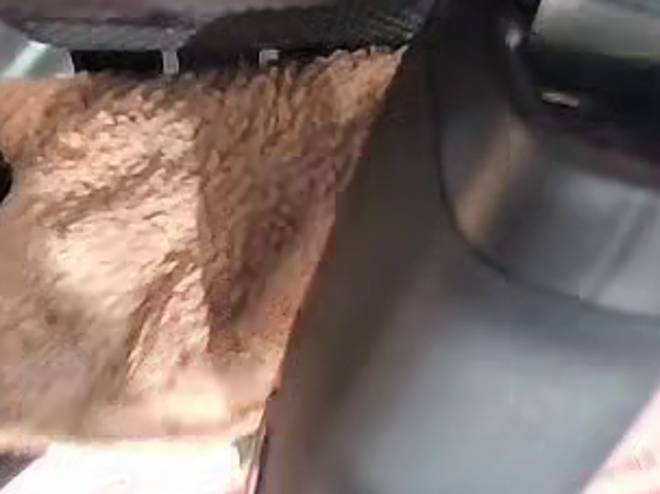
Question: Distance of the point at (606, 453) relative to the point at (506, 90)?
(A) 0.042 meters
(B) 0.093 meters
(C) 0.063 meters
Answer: A

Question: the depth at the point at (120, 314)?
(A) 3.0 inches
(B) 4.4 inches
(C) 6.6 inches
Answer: B

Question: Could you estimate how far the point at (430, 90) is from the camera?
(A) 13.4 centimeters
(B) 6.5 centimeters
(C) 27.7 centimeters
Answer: B

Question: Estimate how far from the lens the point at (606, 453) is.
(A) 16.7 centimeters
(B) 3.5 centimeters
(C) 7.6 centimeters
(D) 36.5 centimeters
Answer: C

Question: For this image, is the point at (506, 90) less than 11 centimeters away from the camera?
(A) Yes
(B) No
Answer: A

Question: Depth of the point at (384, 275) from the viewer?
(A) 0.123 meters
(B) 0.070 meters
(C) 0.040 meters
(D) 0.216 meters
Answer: B

